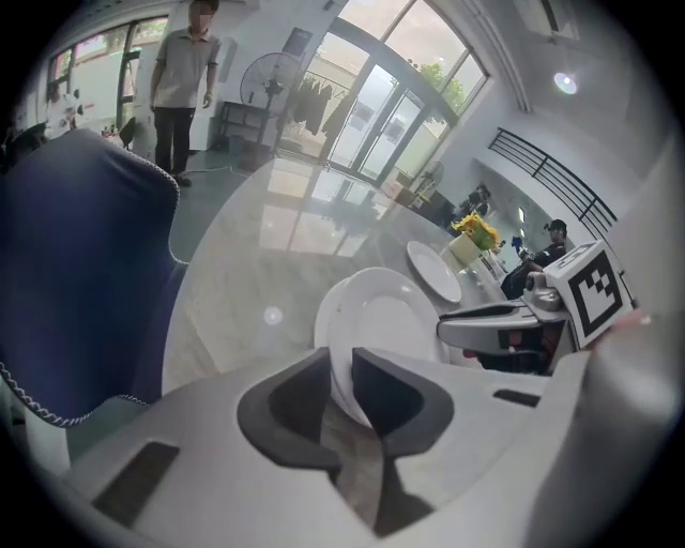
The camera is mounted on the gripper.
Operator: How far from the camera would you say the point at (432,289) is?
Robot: I'd estimate 249 mm.
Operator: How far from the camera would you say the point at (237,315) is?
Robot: I'd estimate 111 mm.
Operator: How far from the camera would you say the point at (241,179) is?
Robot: I'd estimate 1508 mm.
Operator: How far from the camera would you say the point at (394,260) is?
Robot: I'd estimate 265 mm.
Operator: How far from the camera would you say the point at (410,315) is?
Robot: I'd estimate 180 mm.
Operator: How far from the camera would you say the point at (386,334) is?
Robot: I'd estimate 152 mm.
